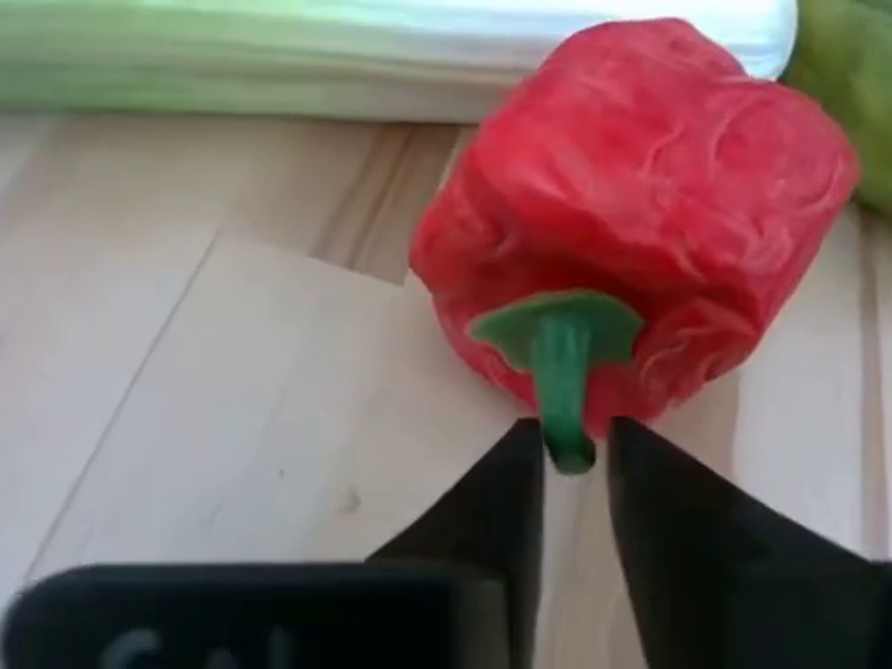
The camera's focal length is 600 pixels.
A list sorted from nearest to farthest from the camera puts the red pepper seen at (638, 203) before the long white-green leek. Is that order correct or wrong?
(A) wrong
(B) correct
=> B
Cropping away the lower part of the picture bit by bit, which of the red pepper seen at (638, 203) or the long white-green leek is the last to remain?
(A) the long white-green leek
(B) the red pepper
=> A
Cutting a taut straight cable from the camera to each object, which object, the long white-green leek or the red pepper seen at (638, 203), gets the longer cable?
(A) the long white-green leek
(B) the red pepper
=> A
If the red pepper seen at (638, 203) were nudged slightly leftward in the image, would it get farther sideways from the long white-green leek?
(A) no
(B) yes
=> A
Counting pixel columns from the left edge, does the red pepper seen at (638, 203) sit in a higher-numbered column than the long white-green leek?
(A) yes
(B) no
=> A
